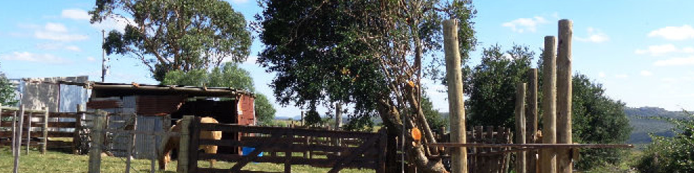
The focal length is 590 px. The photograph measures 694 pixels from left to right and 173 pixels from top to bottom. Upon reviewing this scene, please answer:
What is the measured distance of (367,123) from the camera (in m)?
15.4

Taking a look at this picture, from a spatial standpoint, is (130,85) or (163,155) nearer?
(163,155)

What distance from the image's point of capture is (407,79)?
1401 centimetres

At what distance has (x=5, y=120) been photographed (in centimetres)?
2194

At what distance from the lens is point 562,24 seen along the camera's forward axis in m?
7.63

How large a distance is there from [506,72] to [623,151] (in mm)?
15560

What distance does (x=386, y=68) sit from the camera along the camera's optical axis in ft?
44.8

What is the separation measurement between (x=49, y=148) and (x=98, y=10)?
13221 mm

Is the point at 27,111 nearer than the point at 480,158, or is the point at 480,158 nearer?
the point at 480,158

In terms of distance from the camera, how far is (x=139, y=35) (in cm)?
3368

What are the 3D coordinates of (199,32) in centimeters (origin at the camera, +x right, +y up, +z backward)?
(-837, 308, -3400)

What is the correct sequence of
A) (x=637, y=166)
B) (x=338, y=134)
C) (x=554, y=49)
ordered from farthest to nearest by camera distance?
(x=637, y=166), (x=338, y=134), (x=554, y=49)

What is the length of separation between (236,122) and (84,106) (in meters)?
11.9

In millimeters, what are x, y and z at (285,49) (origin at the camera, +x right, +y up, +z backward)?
(-1460, 891, -14152)

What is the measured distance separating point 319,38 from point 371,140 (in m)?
4.56

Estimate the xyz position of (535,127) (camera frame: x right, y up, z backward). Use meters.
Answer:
(4.10, -0.89, -12.64)

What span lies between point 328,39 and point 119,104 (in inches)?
470

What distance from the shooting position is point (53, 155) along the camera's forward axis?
19.5 metres

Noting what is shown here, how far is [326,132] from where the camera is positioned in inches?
387

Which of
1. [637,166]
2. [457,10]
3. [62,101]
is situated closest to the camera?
[457,10]

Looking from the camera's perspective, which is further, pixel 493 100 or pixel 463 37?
pixel 493 100

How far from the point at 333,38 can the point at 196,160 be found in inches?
194

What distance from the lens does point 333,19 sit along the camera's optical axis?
13.9 meters
